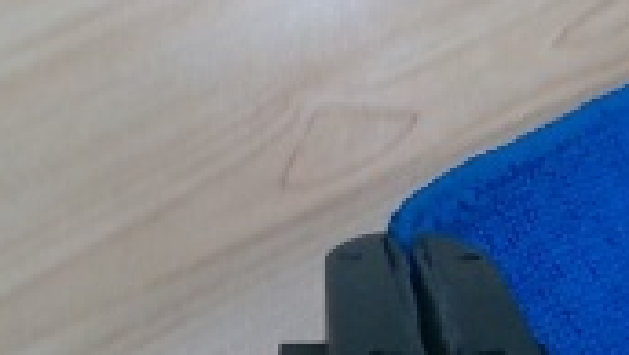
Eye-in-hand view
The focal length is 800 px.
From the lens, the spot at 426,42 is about 171 mm away.
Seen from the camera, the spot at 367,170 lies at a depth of 151 mm.
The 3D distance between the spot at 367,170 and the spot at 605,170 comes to 44 mm.
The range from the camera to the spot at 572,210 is 138 mm.
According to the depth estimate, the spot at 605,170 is 146 mm from the camera.
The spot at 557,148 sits 149 mm from the camera.
